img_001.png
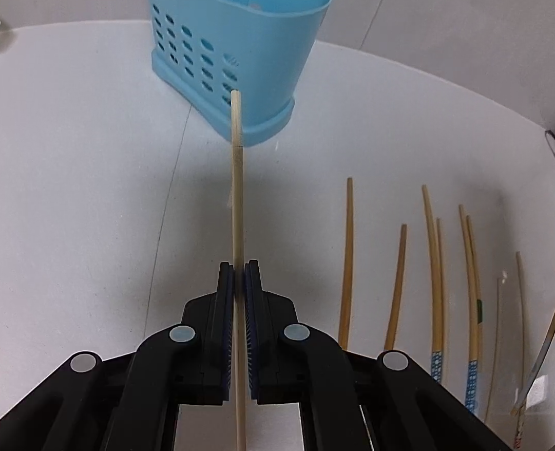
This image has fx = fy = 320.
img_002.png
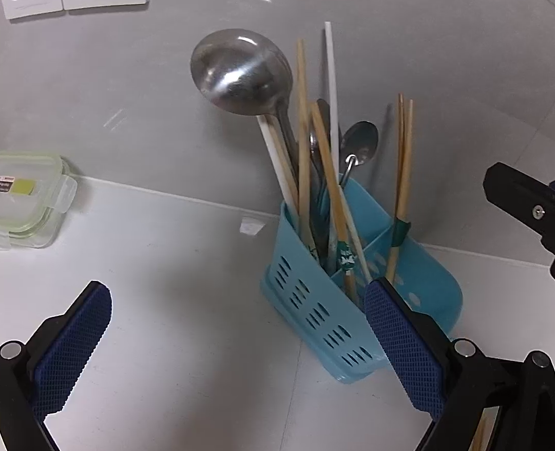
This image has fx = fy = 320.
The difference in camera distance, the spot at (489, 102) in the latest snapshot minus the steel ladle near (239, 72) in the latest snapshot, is 0.06 m.
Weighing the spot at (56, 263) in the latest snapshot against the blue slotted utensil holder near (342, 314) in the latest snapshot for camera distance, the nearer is the blue slotted utensil holder near (342, 314) in the latest snapshot.
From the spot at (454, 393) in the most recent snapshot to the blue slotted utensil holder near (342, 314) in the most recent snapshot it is 0.17 m.
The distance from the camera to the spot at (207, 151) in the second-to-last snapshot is 0.26 m.
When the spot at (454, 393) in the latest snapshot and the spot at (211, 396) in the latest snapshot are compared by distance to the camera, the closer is the spot at (454, 393) in the latest snapshot.
